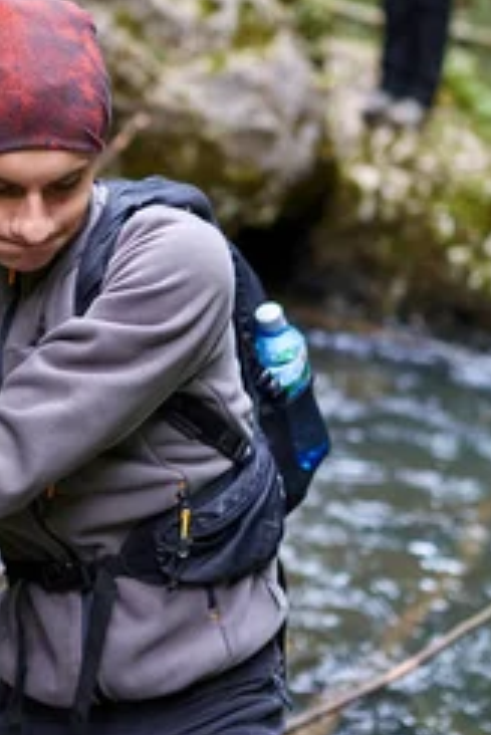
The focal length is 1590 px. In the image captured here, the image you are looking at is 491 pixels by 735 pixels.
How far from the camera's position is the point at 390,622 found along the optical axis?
19.9ft

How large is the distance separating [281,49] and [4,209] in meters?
7.23

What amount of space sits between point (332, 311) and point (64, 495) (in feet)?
22.9

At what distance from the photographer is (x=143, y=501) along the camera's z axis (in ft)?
8.67

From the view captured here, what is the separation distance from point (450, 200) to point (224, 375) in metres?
6.89

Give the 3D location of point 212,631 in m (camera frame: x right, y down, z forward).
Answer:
(-0.06, 0.45, 2.69)

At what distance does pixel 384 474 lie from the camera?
7.43 meters

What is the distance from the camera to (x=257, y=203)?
361 inches

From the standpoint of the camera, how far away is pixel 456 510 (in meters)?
7.09

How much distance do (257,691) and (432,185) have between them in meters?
7.02

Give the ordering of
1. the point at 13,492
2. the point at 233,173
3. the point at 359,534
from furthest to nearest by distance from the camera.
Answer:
the point at 233,173 > the point at 359,534 > the point at 13,492

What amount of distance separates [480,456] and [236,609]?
5.11 meters

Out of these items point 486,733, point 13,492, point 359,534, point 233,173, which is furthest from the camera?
point 233,173

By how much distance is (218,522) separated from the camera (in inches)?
104

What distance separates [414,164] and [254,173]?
1.13 metres

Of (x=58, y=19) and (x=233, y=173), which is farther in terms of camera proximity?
(x=233, y=173)

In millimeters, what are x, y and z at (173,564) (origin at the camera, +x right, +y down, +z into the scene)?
(-121, 327, 2635)

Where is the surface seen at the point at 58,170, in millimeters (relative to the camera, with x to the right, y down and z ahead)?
(-291, -308, 2456)

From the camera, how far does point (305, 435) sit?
3.04 meters

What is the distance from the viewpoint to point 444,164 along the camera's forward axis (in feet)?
31.5

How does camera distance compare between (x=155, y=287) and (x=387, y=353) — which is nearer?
(x=155, y=287)

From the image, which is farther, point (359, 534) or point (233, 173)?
point (233, 173)

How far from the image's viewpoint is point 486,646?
5.95 meters
